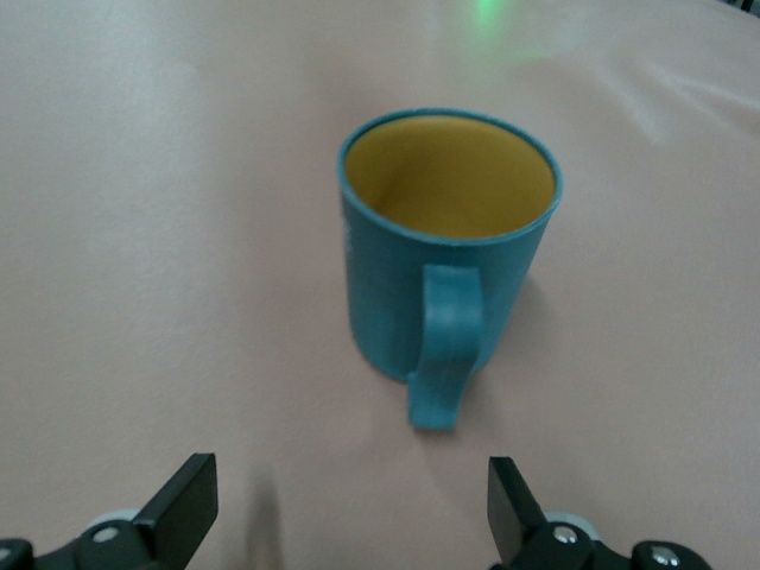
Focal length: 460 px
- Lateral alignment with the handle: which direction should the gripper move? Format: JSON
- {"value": "right"}
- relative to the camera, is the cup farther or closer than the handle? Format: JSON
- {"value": "farther"}
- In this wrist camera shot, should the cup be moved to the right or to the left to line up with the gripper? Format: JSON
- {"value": "left"}
